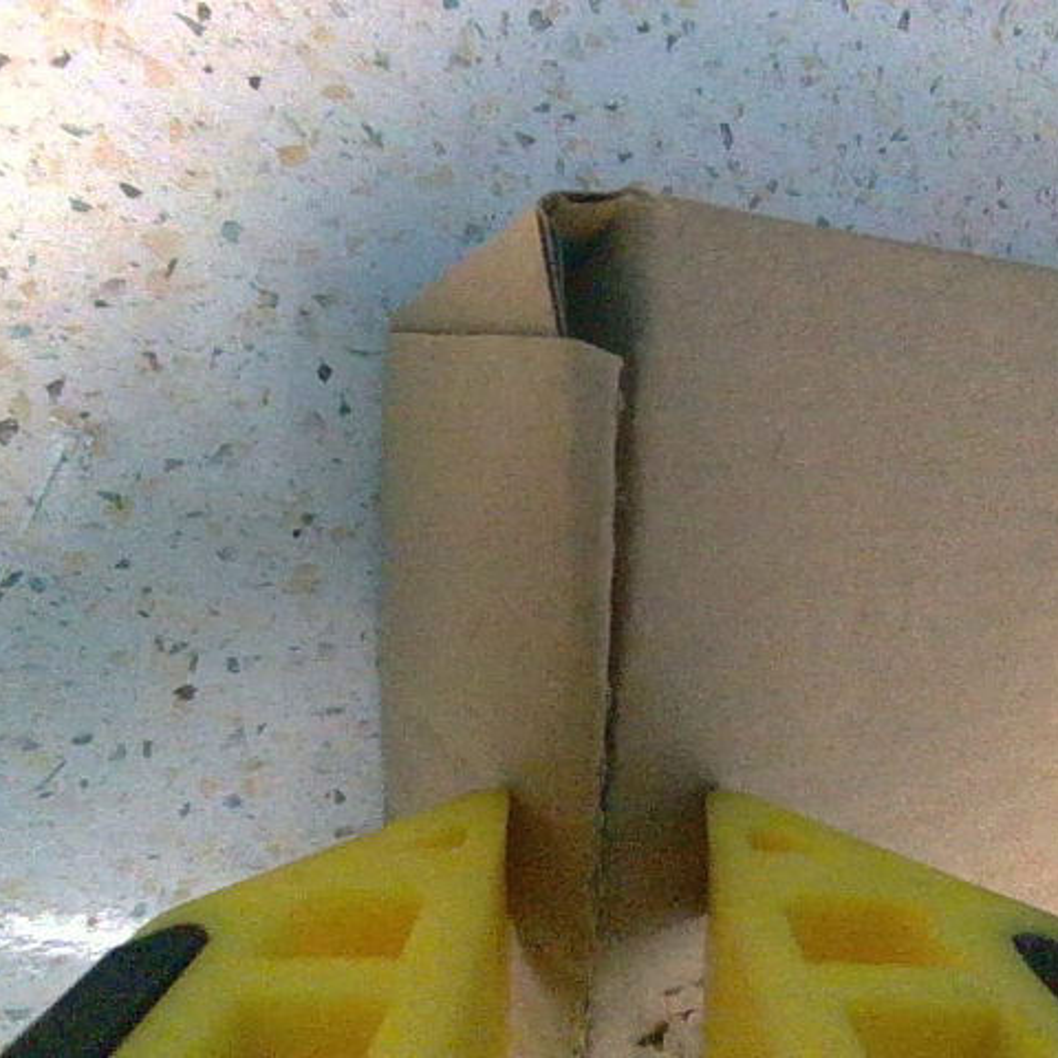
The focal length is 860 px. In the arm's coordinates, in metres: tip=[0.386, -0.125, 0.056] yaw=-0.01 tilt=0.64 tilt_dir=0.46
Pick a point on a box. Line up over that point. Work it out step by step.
Box: pixel (880, 574)
Spot straight below the gripper: (604, 843)
Error right in the image ≈ 0.046 m
Error up in the image ≈ 0.023 m
Image right, in the arm's axes = (cos(yaw), sin(yaw)) = (cos(-0.01), sin(-0.01)) = (1.000, -0.010)
Image up, in the arm's axes = (-sin(yaw), cos(yaw)) = (0.010, 1.000)
Move = error right * image right + error up * image up = 0.046 * (1.000, -0.010) + 0.023 * (0.010, 1.000) = (0.046, 0.023) m
New position = tip + move = (0.386, -0.125) + (0.046, 0.023) = (0.432, -0.102) m
Distance to move = sqrt(0.046^2 + 0.023^2) = 0.051 m
Lined up to begin with (within 0.02 m)? 0.051 >= 0.02, so no
